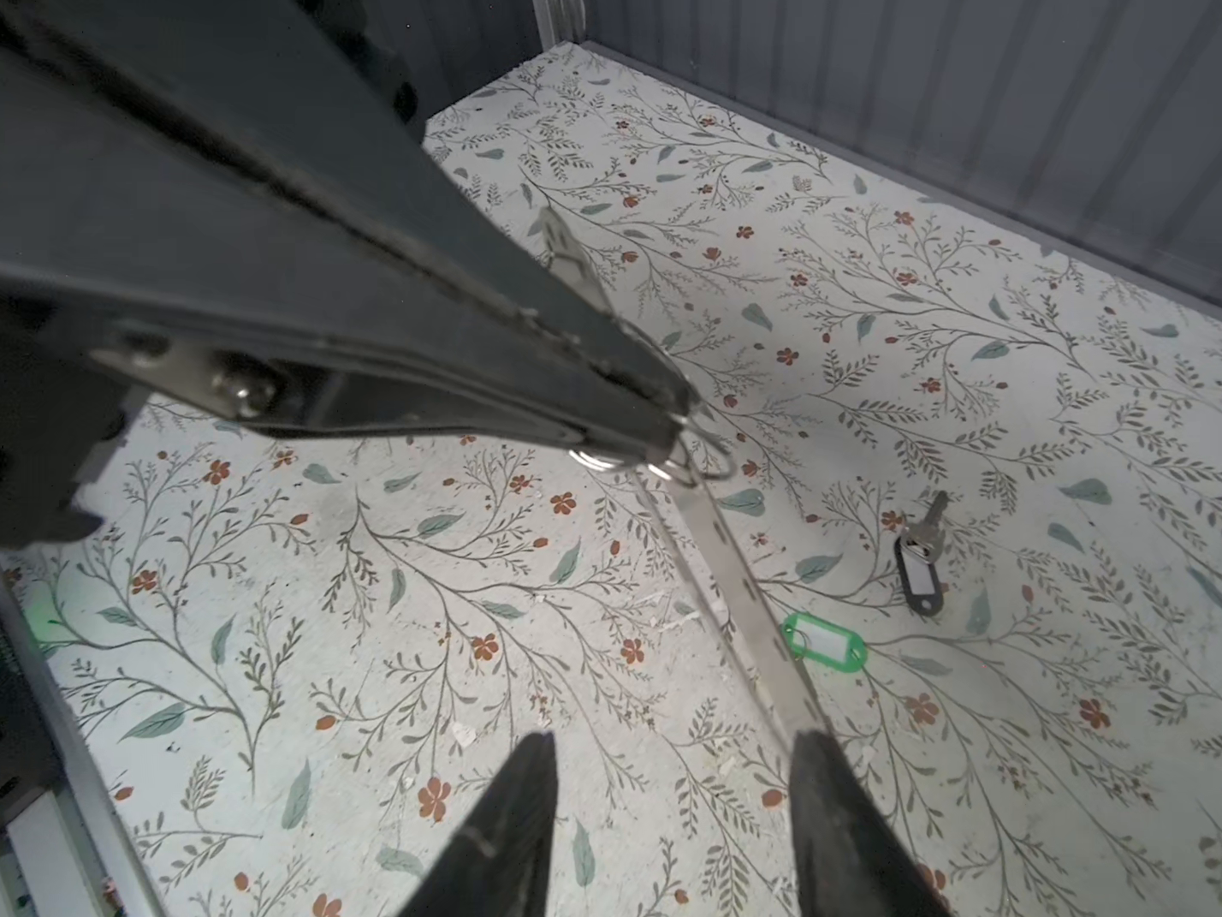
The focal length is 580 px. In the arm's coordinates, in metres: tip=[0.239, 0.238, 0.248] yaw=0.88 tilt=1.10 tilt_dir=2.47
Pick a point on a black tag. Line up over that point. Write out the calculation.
Black tag: pixel (917, 583)
Going straight down, the gripper lands at: (686, 845)
Gap right in the picture ≈ 0.143 m
Gap up in the picture ≈ 0.122 m
Picture right, in the arm's axes = (cos(yaw), sin(yaw)) = (cos(0.88), sin(0.88)) = (0.637, 0.771)
Picture up, in the arm's axes = (-sin(yaw), cos(yaw)) = (-0.771, 0.637)
Move = gap right · picture right + gap up · picture up = 0.143 · (0.637, 0.771) + 0.122 · (-0.771, 0.637) = (-0.003, 0.188) m
New position = tip + move = (0.239, 0.238) + (-0.003, 0.188) = (0.236, 0.426) m
Distance to move = √((-0.003)² + 0.188²) = 0.188 m
Already lined up (within 0.02 m)? 0.188 ≥ 0.02, so no
